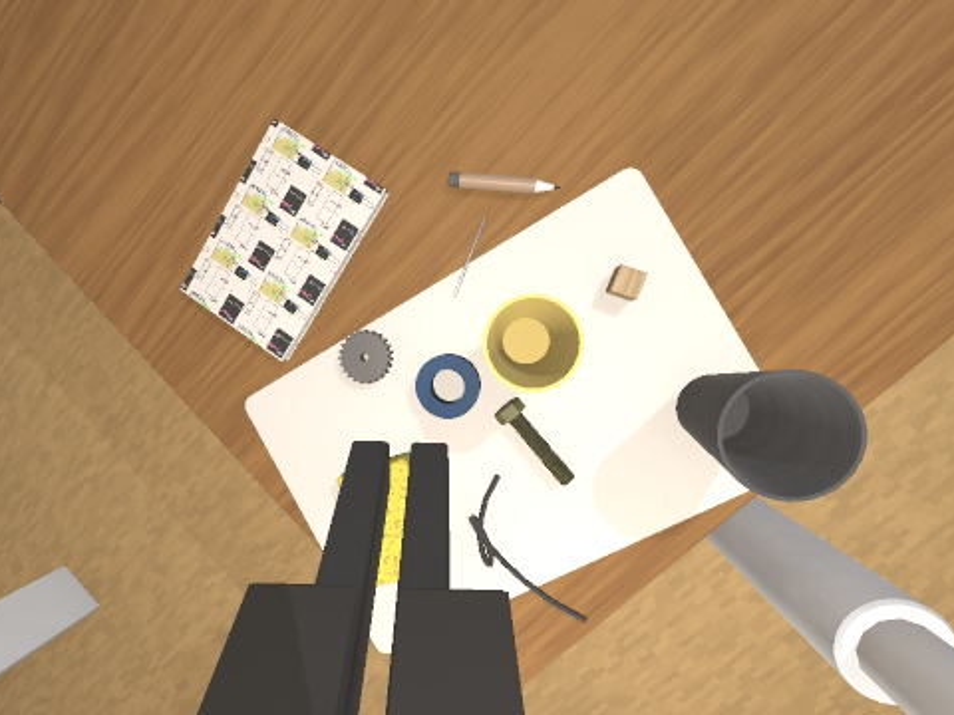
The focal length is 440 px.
[request] gripper to the bolt near [533, 439]: go left or go right?
[reply] right
[request] Left or right: where is the marker near [499, 183] relative to the jaws?
[reply] right
[request] how far left or right do the fingers have to go to be in line with the driver bit near [470, 257]
[reply] 3.8 cm right
[request] If the end effector should aim straight at point [515, 124], what in-plane move is needed?
[reply] 7.8 cm right, 7.5 cm up
[request] Which way is the cup near [778, 429] from the gripper, left or right?
[reply] right
[request] how much do i slide the jaws over and up or down so they're lined up on point [847, 219]
[reply] 34.8 cm right, 0.9 cm up
